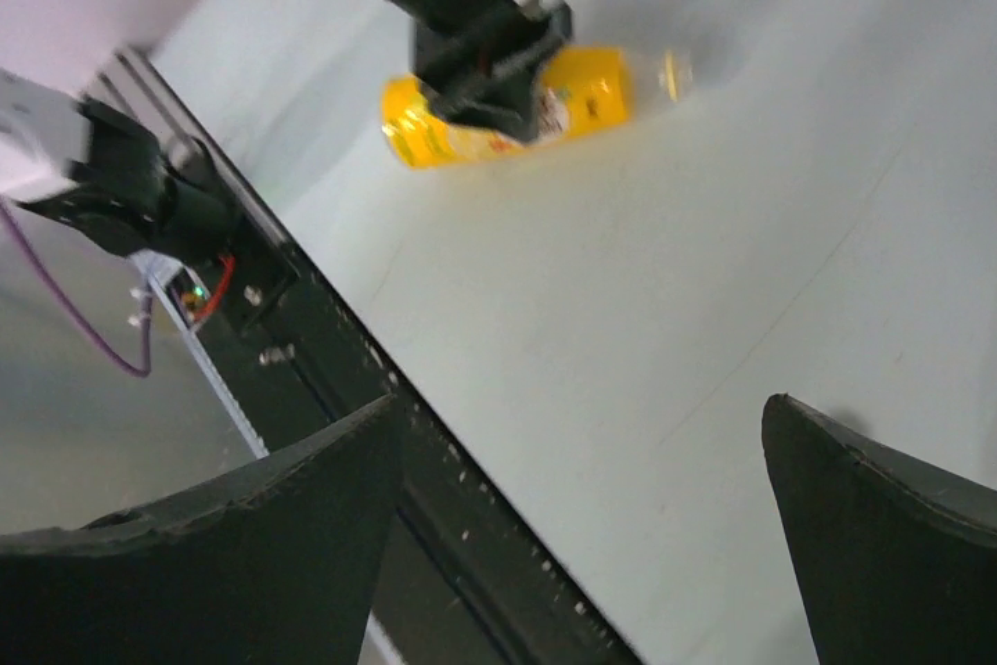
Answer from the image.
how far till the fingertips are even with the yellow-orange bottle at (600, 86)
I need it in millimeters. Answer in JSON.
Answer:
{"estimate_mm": 288}
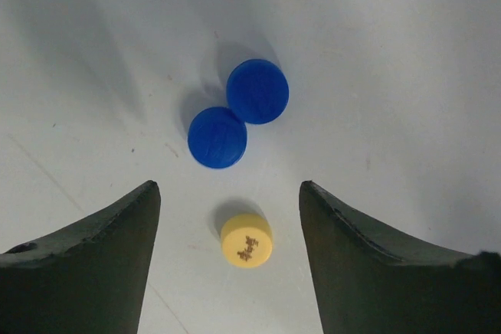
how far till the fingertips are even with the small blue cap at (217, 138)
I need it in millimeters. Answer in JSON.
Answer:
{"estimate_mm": 29}
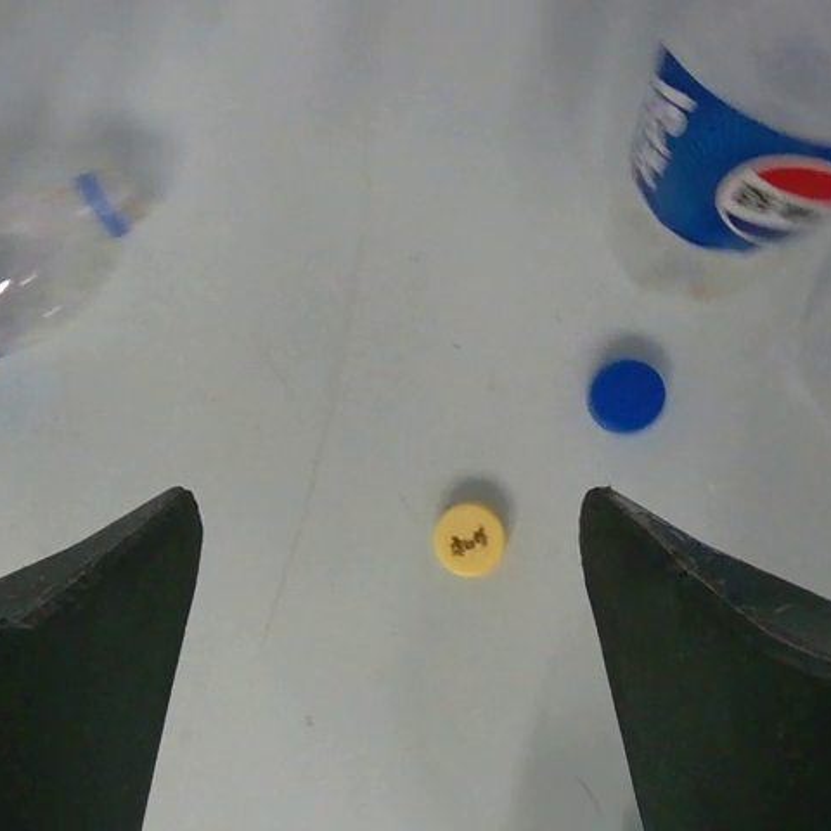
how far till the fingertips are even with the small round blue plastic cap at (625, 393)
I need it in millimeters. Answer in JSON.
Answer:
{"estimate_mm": 116}
